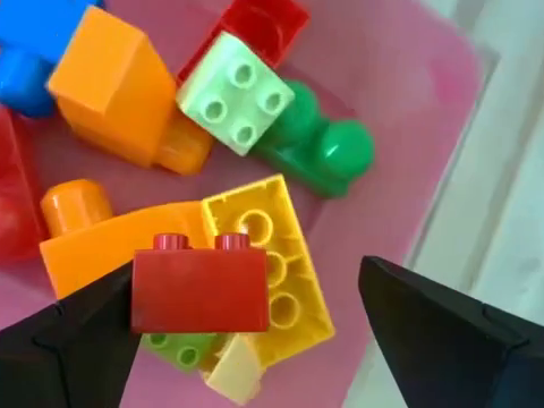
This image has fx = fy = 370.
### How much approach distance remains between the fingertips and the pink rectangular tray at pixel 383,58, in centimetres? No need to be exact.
approximately 14 cm

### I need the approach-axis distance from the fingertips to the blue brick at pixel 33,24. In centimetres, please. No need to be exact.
approximately 6 cm

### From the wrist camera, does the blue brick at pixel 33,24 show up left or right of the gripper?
left

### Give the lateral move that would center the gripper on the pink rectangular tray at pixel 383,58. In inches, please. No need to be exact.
right 3 in

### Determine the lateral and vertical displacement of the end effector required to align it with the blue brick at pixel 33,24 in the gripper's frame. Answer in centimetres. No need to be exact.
left 9 cm, up 7 cm

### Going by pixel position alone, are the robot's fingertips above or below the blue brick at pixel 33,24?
below

